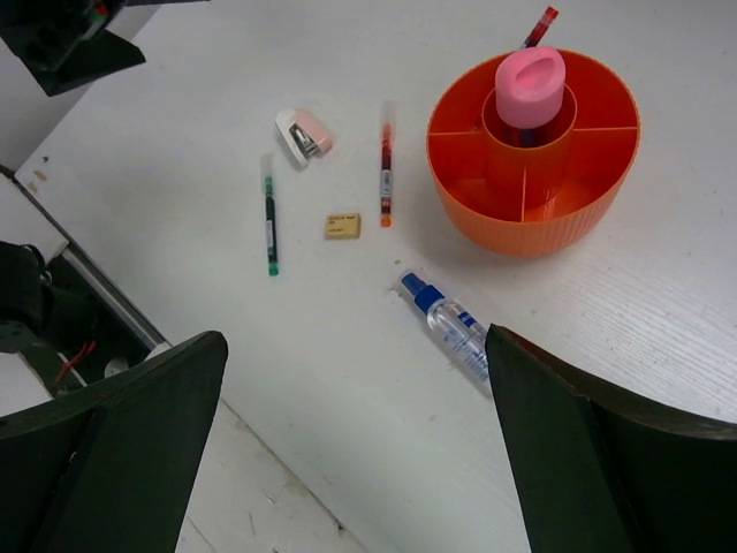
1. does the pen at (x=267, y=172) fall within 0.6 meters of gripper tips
yes
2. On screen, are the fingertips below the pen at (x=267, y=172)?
Yes.
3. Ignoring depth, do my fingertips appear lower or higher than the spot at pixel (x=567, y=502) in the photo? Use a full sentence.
In the photo, the fingertips appear higher than the spot at pixel (x=567, y=502).
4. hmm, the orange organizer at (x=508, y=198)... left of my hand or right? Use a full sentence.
In the photo, the orange organizer at (x=508, y=198) is found to the right of the gripper.
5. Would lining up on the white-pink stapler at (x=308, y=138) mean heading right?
no
